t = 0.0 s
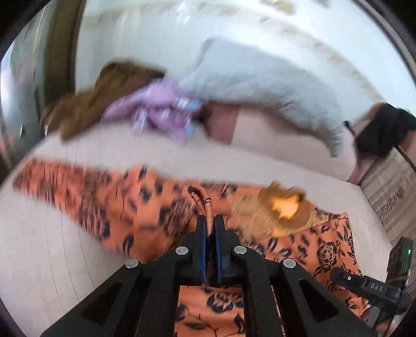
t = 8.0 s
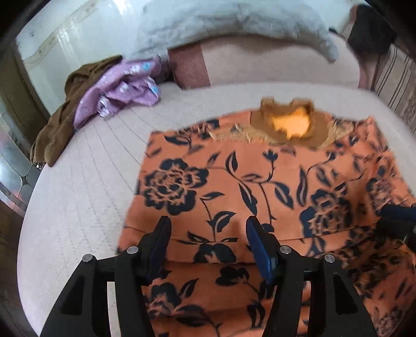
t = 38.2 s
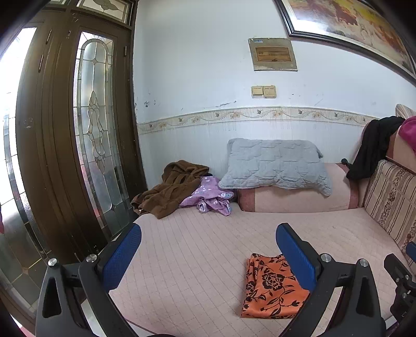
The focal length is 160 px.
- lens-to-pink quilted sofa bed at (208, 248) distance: 598 mm
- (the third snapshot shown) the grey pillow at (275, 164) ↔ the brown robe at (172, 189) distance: 623 mm
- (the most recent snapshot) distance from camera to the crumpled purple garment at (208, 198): 840 mm
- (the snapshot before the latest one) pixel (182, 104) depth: 335 mm
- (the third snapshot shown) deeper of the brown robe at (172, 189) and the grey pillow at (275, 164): the brown robe
